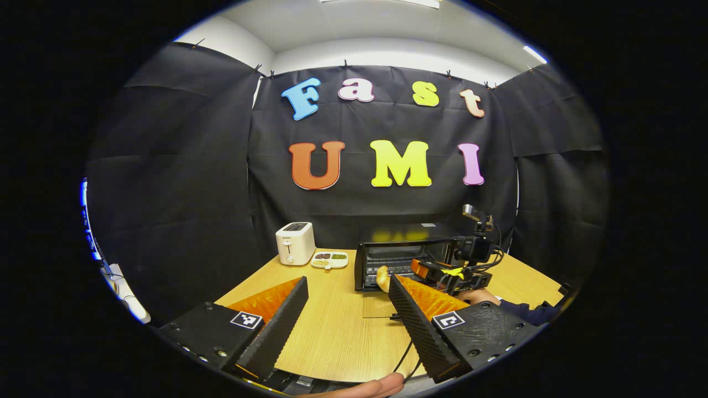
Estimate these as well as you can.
Query: Estimate the extra distance from the camera to the black electric oven at (406,254) compared with the spot at (279,283). [inches]
Result: 5.2 inches
Query: Which is the more faraway one, the bread roll at (381,278) or the white toaster at (295,242)?
Result: the white toaster
Query: Quick one: depth of the spot at (220,277), in inches?
Result: 24.7 inches
Query: So how far away from us is the spot at (447,230) in this picture, in inches?
Result: 19.6 inches
Query: The spot at (364,256) and the small snack dish at (330,259): which one is nearer to the camera?
Result: the spot at (364,256)
Query: Looking at this photo, what's the depth of the spot at (401,236), in inches?
Result: 18.3 inches
Query: camera to the spot at (218,220) distance pls
[inches]
Result: 26.3 inches
Query: For this image, determine the depth of the spot at (220,124). [inches]
Result: 25.0 inches
